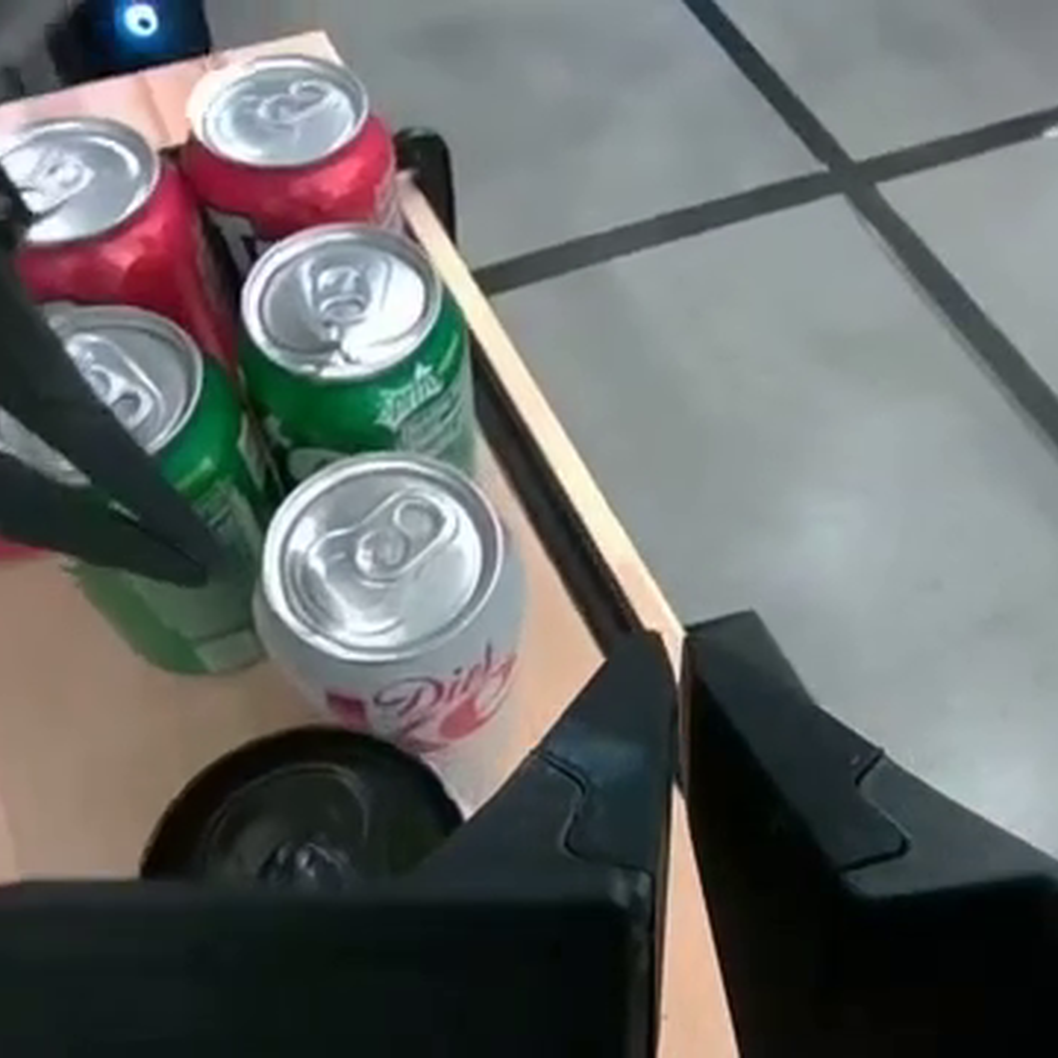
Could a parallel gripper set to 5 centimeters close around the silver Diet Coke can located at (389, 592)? no
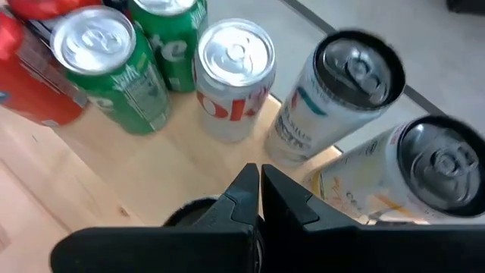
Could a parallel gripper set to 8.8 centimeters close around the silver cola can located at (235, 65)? yes
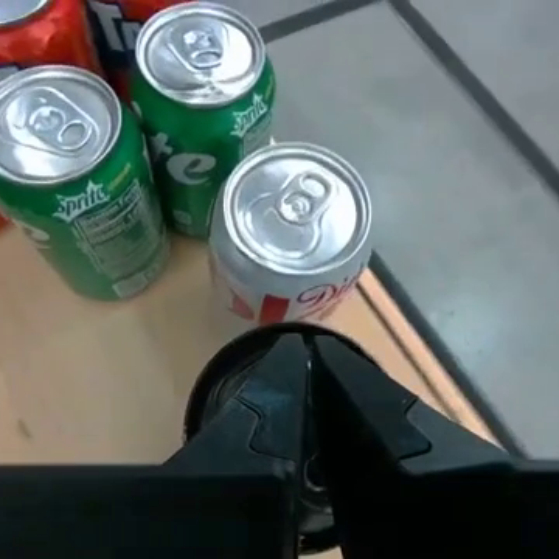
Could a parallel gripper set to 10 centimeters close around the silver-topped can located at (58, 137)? yes
